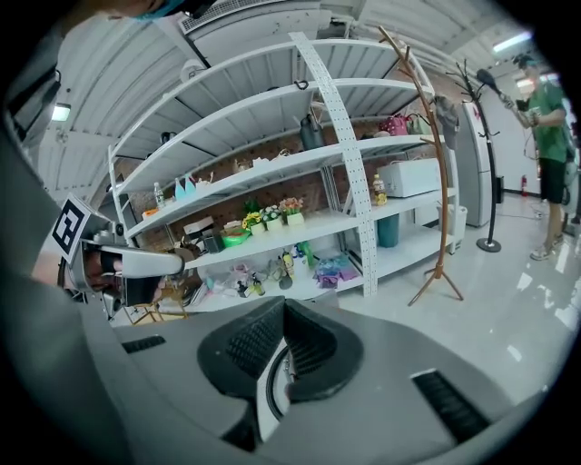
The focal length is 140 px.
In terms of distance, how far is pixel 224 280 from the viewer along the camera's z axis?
124.5 centimetres

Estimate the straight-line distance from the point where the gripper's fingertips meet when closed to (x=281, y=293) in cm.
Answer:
93.7

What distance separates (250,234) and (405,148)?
174.4 centimetres

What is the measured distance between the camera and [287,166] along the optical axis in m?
0.689

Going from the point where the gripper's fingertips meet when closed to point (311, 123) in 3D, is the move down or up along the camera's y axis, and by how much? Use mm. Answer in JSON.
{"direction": "up", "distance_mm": 648}

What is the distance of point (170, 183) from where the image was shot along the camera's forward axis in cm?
127.9

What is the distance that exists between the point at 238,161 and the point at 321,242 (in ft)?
4.020

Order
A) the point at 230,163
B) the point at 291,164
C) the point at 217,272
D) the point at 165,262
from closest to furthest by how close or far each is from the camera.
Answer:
the point at 165,262
the point at 291,164
the point at 230,163
the point at 217,272

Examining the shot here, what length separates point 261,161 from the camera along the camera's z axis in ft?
2.656

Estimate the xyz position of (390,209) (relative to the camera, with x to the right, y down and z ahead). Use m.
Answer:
(0.647, -0.152, 0.736)

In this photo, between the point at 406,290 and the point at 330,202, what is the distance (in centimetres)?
98.5

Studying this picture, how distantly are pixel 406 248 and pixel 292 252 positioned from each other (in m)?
0.971

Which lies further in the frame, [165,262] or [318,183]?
[318,183]

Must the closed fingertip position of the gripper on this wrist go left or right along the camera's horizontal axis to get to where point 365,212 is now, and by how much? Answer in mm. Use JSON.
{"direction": "right", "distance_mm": 461}

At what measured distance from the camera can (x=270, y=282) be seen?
1.117m

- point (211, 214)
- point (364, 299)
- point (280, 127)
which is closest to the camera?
point (364, 299)

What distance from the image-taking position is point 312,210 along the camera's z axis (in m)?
1.400

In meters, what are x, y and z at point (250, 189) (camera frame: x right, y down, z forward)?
(-0.363, -0.433, 1.285)

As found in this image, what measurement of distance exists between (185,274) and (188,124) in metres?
1.550

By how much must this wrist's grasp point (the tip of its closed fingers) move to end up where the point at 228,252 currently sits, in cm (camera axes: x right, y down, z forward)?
(-37.8, 6.7, 75.0)

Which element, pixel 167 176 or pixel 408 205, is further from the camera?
pixel 167 176

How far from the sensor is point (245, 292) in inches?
39.71

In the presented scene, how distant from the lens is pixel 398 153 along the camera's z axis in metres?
1.130

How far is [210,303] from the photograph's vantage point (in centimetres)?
103.2

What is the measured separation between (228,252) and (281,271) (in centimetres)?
49.2

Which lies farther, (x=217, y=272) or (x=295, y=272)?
(x=217, y=272)

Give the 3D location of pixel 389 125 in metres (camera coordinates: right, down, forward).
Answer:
(0.756, -0.795, 0.717)
